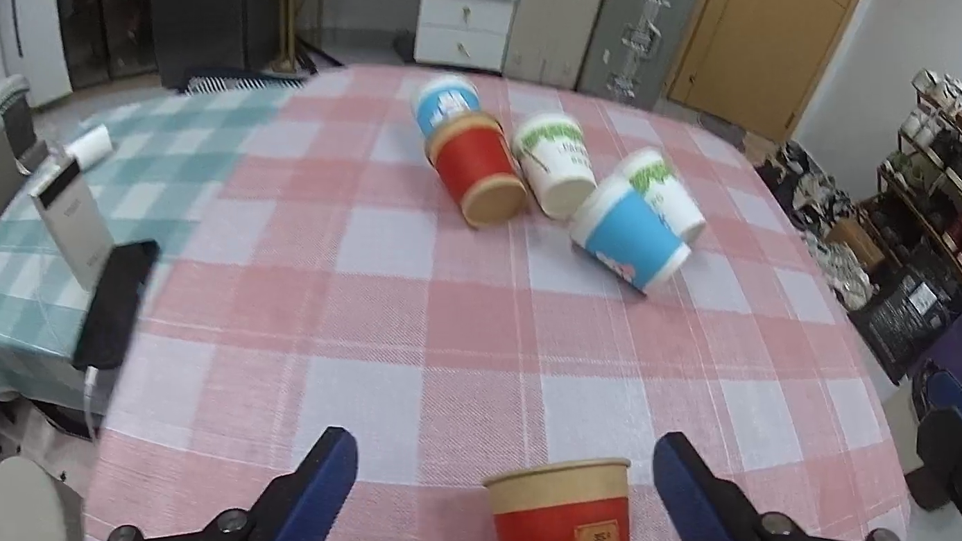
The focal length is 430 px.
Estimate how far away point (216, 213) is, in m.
0.320
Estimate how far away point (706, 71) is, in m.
2.134
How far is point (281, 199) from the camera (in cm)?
34.4
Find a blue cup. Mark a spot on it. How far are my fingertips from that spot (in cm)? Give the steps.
Where the fingertips would meet: pixel (504, 433), depth: about 13.1 cm
Blue cup: pixel (613, 225), depth: about 31.8 cm
Ahead = object depth - fingertip depth = 31.8 - 13.1 = 18.7 cm
Right of the fingertips: about 8.4 cm
Down from the fingertips: about -10.9 cm
Total distance = sqrt(ahead^2 + right^2 + down^2) = sqrt(18.7^2 + 8.4^2 + (-10.9)^2) = 23.2 cm
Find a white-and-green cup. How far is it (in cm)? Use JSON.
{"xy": [644, 169], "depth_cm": 36.4}
